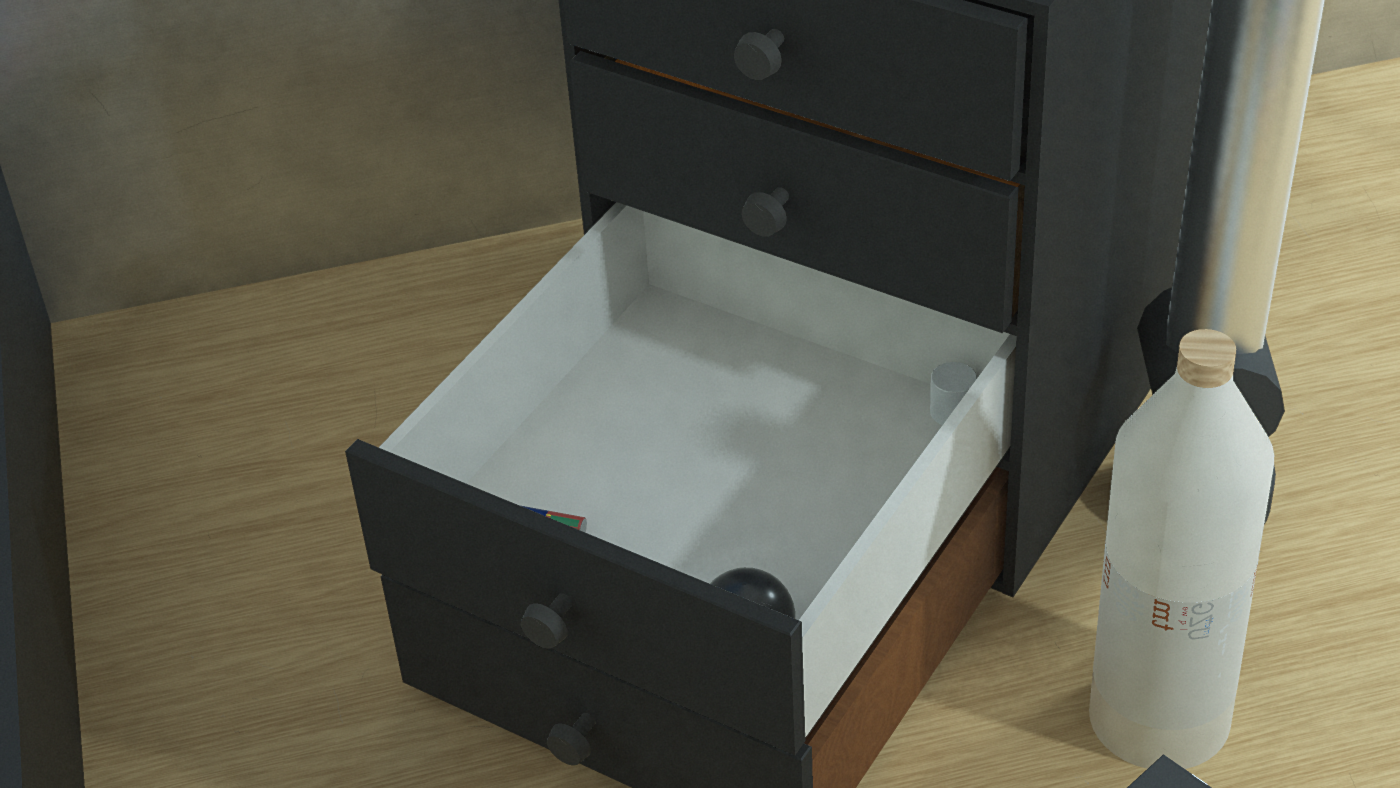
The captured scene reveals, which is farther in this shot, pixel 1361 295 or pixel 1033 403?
pixel 1361 295

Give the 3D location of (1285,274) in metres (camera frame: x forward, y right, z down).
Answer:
(1.776, 0.444, -0.091)

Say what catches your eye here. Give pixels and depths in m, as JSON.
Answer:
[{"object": "cylinder", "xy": [949, 388], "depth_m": 1.474}]

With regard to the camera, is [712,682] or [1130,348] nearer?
[712,682]

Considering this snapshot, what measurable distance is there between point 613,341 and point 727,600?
0.35 metres

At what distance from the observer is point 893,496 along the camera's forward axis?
4.386ft

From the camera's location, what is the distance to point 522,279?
5.961 ft

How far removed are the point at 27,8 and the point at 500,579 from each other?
1.901 feet

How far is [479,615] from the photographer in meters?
1.40

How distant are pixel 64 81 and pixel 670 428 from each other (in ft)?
1.72

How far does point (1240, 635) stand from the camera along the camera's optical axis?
1.38 meters

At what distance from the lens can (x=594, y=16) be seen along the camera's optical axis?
1.40 meters

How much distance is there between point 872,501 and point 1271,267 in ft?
0.93

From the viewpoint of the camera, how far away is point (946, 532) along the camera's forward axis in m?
1.43

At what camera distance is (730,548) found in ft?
4.68

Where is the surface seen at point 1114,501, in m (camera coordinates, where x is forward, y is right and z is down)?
(1.333, 0.236, 0.061)

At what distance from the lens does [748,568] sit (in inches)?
52.88

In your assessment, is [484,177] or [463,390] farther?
[484,177]
